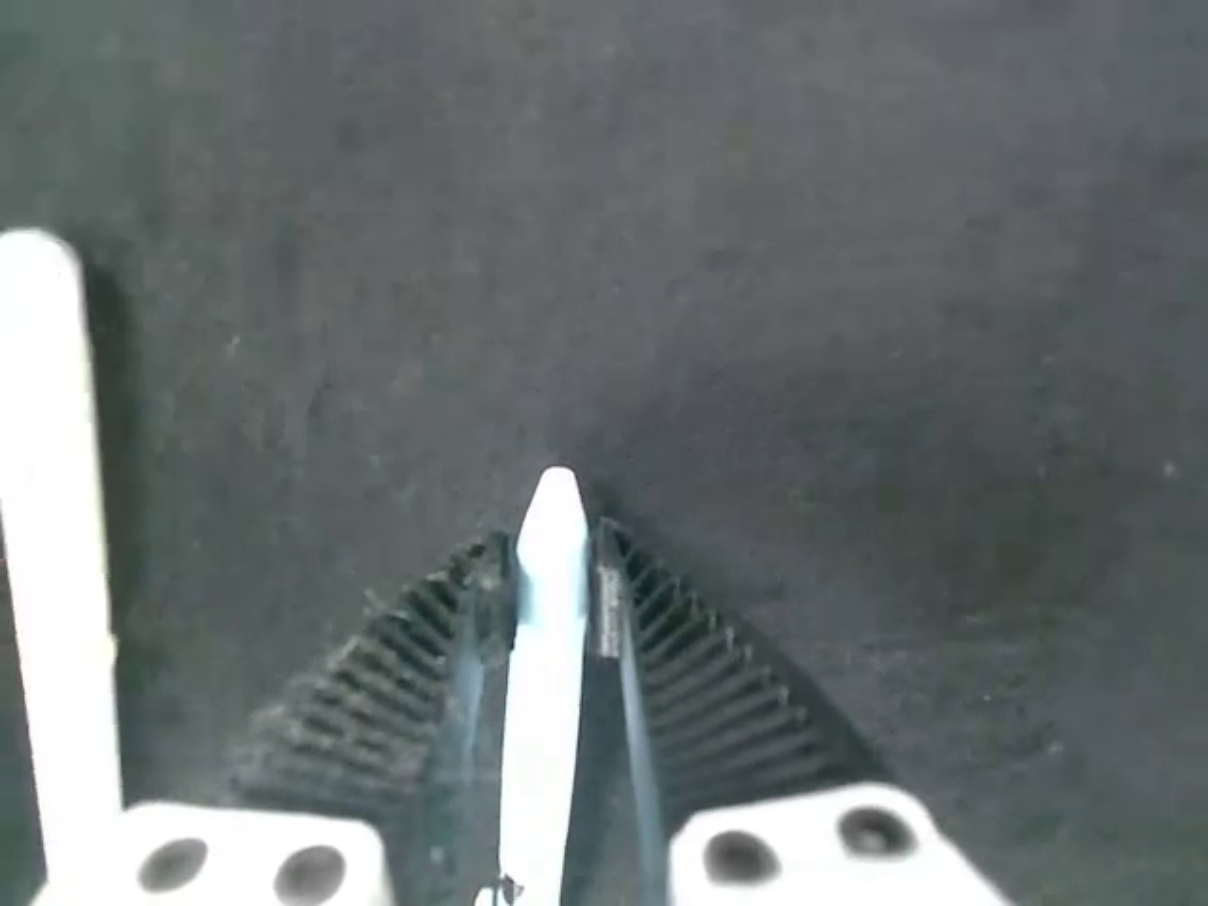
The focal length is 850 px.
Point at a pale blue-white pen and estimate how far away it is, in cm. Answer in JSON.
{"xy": [544, 663], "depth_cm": 13.4}
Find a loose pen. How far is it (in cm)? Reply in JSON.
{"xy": [48, 548], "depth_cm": 13.7}
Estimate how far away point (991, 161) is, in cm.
12.1
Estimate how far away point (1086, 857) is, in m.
0.16
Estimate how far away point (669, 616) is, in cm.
11.0
